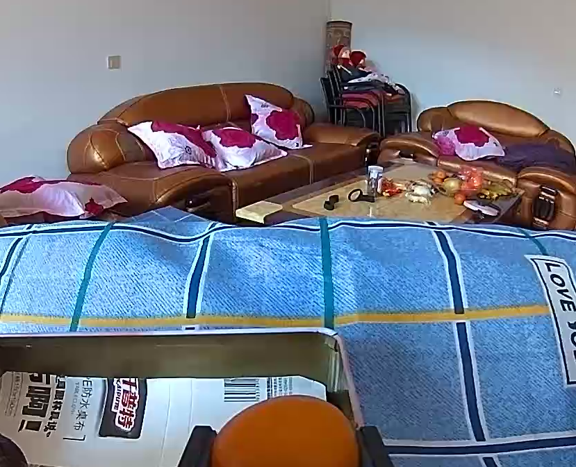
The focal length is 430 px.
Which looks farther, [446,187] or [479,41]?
[479,41]

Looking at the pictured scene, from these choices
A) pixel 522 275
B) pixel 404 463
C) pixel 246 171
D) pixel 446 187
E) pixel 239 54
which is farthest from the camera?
pixel 239 54

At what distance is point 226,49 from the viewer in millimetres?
3136

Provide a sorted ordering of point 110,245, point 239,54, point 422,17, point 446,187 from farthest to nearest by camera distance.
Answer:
point 422,17 → point 239,54 → point 446,187 → point 110,245

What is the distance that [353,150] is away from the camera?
307.6 centimetres

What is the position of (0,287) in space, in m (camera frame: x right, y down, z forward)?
(-0.208, 0.028, 0.258)

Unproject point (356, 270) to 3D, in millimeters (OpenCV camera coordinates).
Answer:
(41, 22, 249)

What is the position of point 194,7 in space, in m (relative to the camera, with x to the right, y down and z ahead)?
(-0.664, -1.714, 2.808)

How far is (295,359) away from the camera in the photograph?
0.206 meters

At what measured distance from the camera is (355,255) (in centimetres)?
25.7

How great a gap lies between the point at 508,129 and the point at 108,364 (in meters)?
3.609

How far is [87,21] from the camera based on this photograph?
2189 millimetres

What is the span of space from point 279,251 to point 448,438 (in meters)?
0.148

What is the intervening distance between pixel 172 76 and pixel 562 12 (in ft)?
10.996

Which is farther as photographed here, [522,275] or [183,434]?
[522,275]

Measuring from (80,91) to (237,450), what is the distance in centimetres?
269.1

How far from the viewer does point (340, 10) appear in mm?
4050

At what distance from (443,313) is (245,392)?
0.396 feet

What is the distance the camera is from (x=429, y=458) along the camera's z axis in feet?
0.567

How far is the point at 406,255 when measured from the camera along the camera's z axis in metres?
0.256

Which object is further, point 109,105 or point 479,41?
point 479,41

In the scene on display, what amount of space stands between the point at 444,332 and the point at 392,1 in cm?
436.7

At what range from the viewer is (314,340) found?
0.199 meters
